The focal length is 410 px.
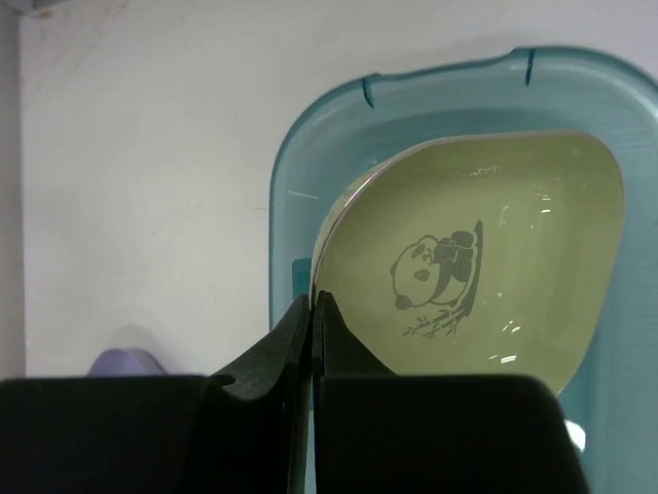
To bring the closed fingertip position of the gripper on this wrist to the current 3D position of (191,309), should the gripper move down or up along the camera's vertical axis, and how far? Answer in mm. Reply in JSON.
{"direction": "down", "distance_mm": 44}

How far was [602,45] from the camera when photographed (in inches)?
11.19

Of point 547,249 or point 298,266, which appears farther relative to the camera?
point 298,266

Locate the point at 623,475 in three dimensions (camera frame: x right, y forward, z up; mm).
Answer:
(207, 284, -159)

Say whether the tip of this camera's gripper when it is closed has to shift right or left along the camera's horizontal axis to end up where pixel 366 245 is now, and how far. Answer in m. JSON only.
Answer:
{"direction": "right", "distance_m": 0.019}

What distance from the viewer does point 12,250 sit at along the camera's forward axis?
22.98 inches

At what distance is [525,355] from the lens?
16.9cm

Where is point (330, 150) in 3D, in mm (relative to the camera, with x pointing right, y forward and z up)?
(0, 311, 76)

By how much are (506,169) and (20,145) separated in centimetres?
65.7

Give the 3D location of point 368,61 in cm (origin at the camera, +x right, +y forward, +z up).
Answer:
(3.3, 35.3, 16.5)

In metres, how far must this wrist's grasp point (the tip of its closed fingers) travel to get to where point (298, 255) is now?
0.162

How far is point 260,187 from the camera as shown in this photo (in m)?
0.398

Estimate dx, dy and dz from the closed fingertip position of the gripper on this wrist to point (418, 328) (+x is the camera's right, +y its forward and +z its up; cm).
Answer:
(4.1, 1.6, -1.3)

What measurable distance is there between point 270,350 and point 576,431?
0.298 metres

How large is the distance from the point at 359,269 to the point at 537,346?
0.083 metres

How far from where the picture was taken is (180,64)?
44.0cm

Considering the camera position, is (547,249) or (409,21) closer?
(547,249)

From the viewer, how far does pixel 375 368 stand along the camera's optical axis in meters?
0.080

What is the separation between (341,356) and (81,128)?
0.555 m

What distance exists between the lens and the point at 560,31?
0.294 m

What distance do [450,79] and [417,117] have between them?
46 millimetres

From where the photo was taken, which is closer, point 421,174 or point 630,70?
point 421,174

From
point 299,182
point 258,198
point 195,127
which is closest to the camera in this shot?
point 299,182

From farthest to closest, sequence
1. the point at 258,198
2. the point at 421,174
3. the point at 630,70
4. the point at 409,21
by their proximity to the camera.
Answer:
the point at 258,198, the point at 409,21, the point at 630,70, the point at 421,174

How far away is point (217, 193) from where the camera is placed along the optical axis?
16.55 inches

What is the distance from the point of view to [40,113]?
540 mm

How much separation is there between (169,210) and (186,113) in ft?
0.349
